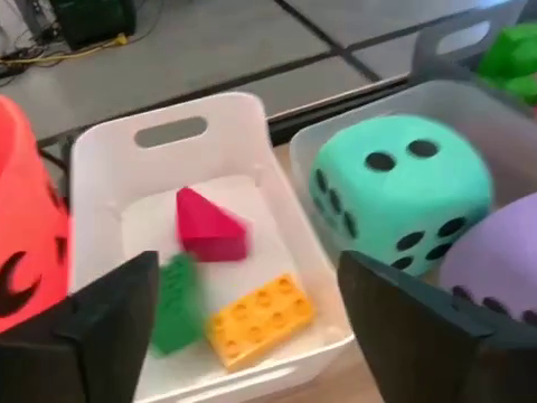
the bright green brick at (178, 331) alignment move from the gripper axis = Left 3.6cm, then down 9.0cm.
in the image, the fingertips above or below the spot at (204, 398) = Above.
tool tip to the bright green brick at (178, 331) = 12.6cm.
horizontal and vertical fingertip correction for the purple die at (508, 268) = Right 12.3cm, then down 2.9cm.
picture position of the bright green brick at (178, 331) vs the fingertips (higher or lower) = Lower.
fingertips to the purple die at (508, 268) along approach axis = 5.0cm.
